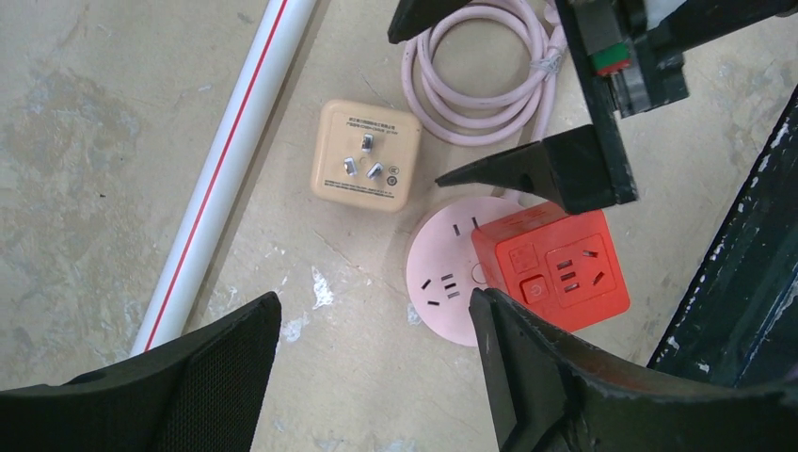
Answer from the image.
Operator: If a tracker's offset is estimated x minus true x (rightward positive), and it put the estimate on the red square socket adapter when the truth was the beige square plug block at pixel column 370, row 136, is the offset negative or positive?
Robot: Positive
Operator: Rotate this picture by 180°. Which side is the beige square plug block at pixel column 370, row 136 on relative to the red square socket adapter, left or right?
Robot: Right
